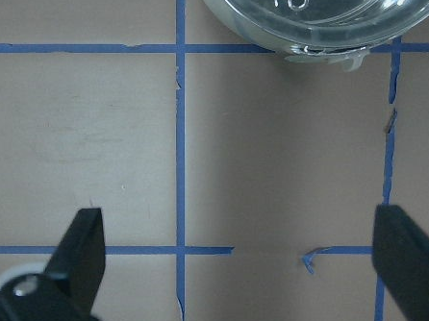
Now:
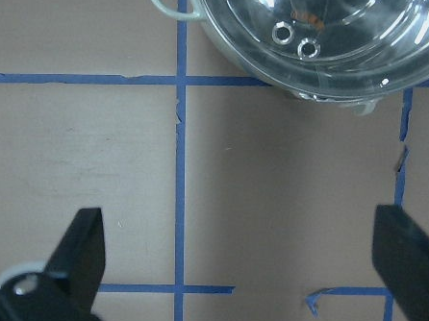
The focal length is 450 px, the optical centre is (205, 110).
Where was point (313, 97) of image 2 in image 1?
[303, 50]
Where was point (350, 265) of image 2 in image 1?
[344, 225]
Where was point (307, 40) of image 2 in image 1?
out of view
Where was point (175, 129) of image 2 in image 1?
[175, 95]
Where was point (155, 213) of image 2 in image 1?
[157, 177]
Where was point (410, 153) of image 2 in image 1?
[398, 115]
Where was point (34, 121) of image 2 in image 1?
[40, 89]
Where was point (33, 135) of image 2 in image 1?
[39, 102]
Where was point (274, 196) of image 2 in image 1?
[270, 158]
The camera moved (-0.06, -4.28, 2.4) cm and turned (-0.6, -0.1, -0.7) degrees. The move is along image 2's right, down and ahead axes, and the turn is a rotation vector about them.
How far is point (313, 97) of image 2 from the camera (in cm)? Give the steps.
Match in image 1: (303, 50)
Lens distortion: small
With the camera's turn undone = (303, 50) rotated by (0.6, 0.1, 0.7) degrees = (305, 46)
Parallax in y = 46 − 97 = -51 px
Pixels from centre = 46 − 110 = -64 px
Depth = (focal length × move down − pixels from centre × move ahead) / parallax = (450 × (-4.28) − (-64) × 2.4) / (-51) = (-1926 − (-153.6)) / (-51) = -1772.4 / (-51) = 34.8 cm
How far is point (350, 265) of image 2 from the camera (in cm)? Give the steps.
Match in image 1: (344, 225)
Lens distortion: small
With the camera's turn undone = (344, 225) rotated by (0.6, 0.1, 0.7) degrees = (343, 222)
Parallax in y = 222 − 265 = -43 px
Pixels from centre = 222 − 110 = 112 px
Depth = (focal length × move down − pixels from centre × move ahead) / parallax = (450 × (-4.28) − 112 × 2.4) / (-43) = (-1926 − 268.8) / (-43) = -2194.8 / (-43) = 51.0 cm
